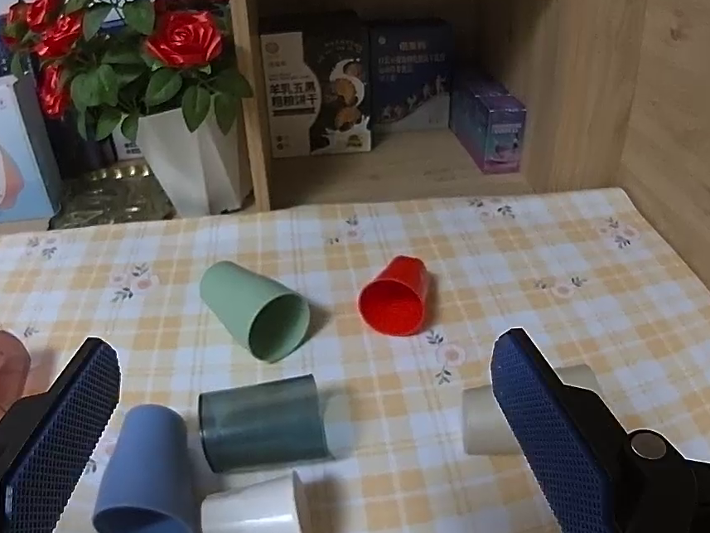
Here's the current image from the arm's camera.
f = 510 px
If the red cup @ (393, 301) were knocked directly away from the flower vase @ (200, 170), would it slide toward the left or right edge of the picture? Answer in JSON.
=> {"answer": "right"}
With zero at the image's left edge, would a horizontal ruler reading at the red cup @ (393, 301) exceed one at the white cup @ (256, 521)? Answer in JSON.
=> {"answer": "yes"}
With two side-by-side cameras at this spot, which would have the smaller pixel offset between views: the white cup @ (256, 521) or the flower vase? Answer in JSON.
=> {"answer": "the flower vase"}
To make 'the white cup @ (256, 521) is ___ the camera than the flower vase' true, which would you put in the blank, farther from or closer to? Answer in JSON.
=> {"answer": "closer to"}
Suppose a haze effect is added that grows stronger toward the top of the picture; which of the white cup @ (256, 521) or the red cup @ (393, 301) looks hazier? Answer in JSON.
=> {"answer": "the red cup"}
